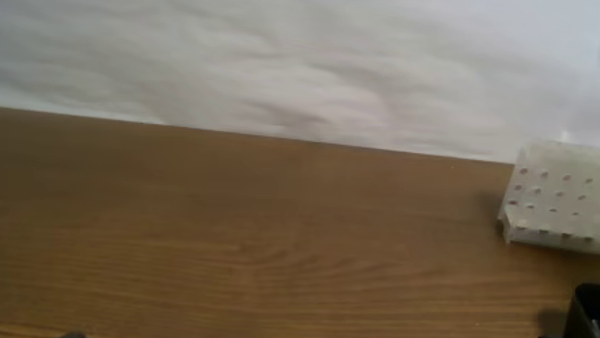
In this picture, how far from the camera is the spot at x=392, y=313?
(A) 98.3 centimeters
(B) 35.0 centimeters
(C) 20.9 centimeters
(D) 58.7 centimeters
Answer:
B
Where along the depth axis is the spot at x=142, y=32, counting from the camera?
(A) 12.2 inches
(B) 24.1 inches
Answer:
B
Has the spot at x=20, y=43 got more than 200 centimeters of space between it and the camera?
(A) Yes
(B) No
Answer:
B
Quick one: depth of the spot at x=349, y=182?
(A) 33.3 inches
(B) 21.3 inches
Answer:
B
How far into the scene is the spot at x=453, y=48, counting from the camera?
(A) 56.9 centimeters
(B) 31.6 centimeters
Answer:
A
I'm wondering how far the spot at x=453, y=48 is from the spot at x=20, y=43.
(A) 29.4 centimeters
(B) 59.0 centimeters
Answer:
B
